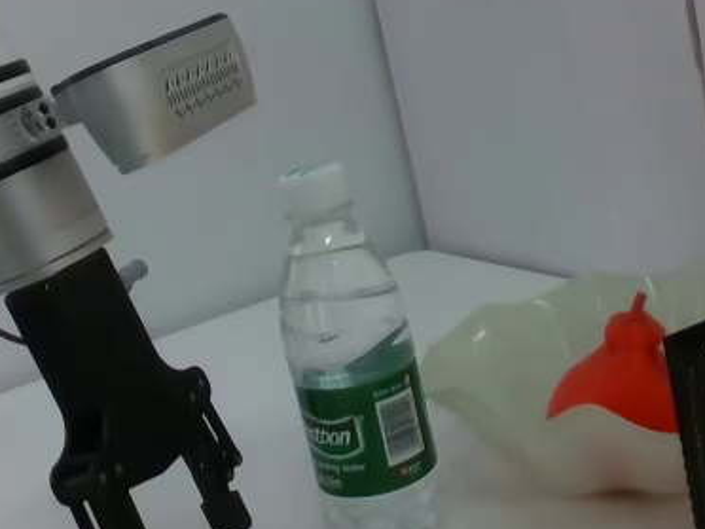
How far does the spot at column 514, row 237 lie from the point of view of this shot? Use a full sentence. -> In this image, the depth of the spot at column 514, row 237 is roughly 0.951 m.
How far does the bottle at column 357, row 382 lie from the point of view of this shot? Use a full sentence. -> In this image, the depth of the bottle at column 357, row 382 is roughly 0.520 m.
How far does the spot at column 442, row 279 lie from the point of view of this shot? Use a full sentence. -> In this image, the depth of the spot at column 442, row 279 is roughly 0.963 m.
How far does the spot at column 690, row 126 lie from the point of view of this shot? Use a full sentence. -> In this image, the depth of the spot at column 690, row 126 is roughly 0.724 m.
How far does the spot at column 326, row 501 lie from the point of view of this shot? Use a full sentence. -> In this image, the depth of the spot at column 326, row 501 is roughly 0.551 m.
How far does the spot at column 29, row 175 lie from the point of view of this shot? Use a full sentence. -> In this image, the depth of the spot at column 29, row 175 is roughly 0.455 m.
